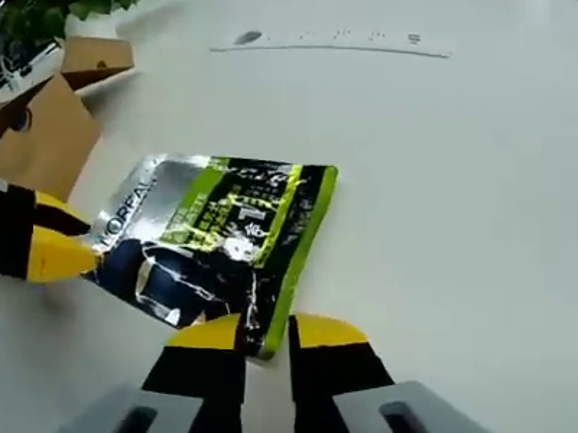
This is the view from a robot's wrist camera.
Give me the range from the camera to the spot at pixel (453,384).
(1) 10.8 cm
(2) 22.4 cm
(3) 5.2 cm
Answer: 1
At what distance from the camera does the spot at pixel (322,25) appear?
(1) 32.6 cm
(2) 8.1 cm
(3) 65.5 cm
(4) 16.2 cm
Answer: 1
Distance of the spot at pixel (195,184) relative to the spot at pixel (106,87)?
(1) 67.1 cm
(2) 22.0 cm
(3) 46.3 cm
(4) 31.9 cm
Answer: 4
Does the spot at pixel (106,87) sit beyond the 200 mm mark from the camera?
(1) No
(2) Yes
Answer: 2
